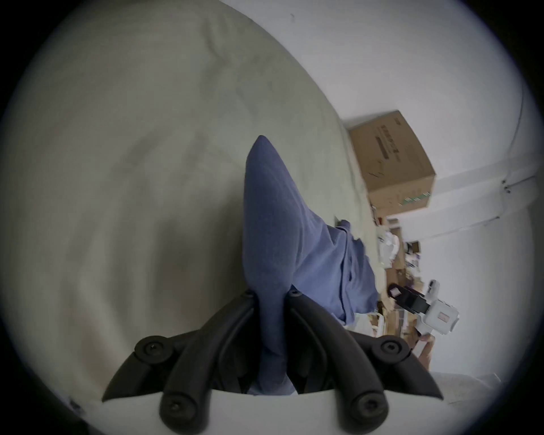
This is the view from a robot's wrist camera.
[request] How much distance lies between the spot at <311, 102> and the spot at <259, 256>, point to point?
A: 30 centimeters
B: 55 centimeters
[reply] B
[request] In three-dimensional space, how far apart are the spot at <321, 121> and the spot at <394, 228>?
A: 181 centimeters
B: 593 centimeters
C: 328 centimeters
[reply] A
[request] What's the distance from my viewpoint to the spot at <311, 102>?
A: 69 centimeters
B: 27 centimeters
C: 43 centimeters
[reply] C
